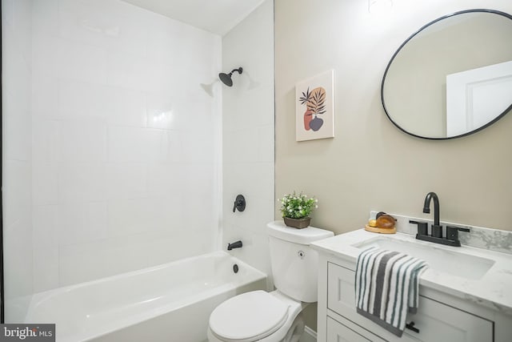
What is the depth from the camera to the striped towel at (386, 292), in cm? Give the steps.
Edge pixels: (406, 254), (390, 332)
Actual size parallel to the image plane ≈ 26.2 cm
Apparent size = √((406 - 390)² + (332 - 254)²) = 80 px
Focal length ≈ 240 px
Depth = focal length × actual size / apparent size = 240 × 26.2 / 80 = 78.6 cm
